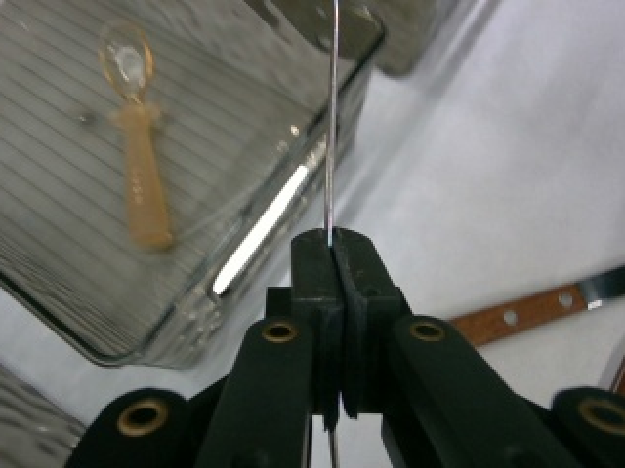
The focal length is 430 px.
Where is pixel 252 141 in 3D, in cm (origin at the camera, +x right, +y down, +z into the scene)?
(-3.2, -5.0, 22.5)

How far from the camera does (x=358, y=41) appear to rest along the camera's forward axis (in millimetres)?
162

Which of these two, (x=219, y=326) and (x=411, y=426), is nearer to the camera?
(x=411, y=426)

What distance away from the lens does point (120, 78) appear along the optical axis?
23.6cm

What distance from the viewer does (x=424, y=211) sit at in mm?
218

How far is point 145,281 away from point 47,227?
0.196ft

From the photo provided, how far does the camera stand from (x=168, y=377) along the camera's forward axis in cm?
18.5

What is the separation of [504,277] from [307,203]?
0.332ft

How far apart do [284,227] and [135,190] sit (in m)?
0.07

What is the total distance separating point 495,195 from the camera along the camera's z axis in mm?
222

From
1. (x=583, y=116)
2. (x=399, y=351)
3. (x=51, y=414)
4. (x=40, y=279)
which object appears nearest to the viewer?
(x=399, y=351)

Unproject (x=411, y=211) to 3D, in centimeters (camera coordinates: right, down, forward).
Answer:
(5.0, -1.1, 21.7)

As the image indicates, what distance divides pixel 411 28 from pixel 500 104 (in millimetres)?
70

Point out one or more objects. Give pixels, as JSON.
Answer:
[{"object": "thin metal utensil", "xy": [333, 117]}]

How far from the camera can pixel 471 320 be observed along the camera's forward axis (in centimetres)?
18.9

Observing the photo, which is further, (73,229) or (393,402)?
(73,229)

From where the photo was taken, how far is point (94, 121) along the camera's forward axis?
0.23 m

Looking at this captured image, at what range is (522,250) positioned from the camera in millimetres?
212
